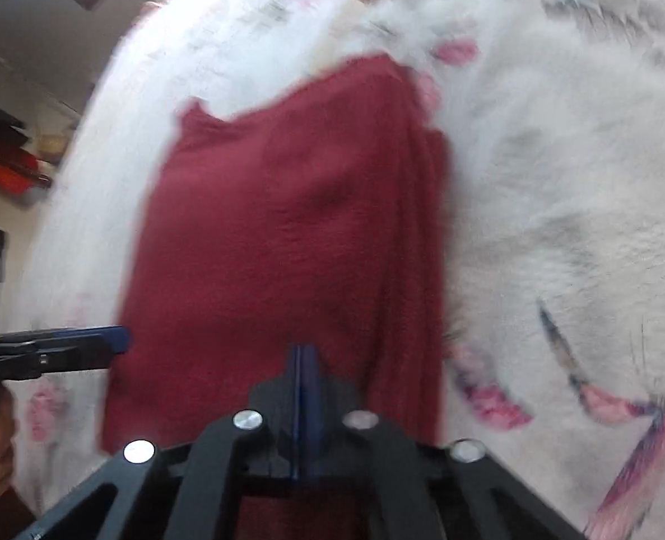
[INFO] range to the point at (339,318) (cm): 13.7
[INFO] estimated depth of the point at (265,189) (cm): 17.6
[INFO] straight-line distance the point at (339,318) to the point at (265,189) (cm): 8.2
